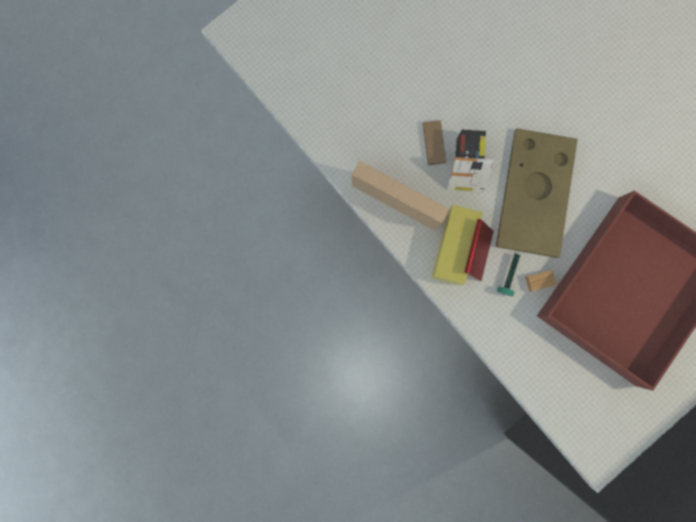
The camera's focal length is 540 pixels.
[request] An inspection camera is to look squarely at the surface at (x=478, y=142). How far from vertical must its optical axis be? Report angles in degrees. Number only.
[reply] 0
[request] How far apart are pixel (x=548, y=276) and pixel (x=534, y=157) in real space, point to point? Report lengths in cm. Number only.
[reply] 20.6
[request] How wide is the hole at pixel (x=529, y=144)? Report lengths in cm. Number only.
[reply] 2.1
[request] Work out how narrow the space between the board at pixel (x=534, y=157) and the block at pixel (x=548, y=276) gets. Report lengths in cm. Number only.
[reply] 2.3
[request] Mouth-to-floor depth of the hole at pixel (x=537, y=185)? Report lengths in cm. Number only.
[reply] 1.0
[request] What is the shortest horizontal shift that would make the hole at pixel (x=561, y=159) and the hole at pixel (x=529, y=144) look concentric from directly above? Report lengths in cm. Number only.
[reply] 5.9
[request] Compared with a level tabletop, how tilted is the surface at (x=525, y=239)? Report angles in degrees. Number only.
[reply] 0
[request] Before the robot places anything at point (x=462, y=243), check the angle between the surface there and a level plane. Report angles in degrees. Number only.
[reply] 0
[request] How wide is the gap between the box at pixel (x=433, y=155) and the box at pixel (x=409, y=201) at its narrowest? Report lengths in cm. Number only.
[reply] 6.9
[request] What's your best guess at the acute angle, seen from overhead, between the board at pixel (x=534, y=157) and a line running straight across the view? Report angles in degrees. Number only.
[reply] 79
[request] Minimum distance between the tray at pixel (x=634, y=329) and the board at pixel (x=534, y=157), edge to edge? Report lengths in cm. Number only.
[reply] 2.6
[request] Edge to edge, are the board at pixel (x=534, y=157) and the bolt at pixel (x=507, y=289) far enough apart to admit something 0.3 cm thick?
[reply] Yes.
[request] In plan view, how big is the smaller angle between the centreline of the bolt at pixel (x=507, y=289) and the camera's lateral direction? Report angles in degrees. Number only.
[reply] 71
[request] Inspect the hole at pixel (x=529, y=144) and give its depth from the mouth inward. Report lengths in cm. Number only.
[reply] 1.0
